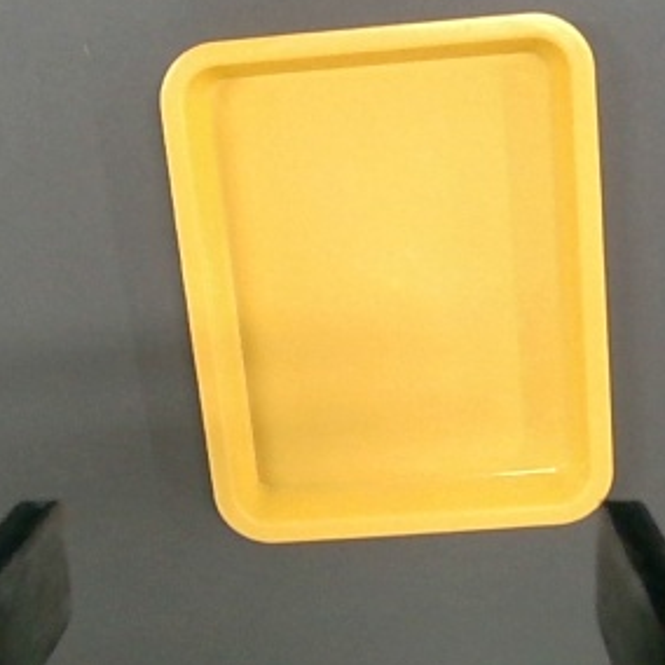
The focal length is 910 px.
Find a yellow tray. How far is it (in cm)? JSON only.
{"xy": [385, 188], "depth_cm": 58.5}
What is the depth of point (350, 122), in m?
0.578
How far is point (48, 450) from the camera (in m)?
0.636
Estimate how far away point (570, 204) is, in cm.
57.0
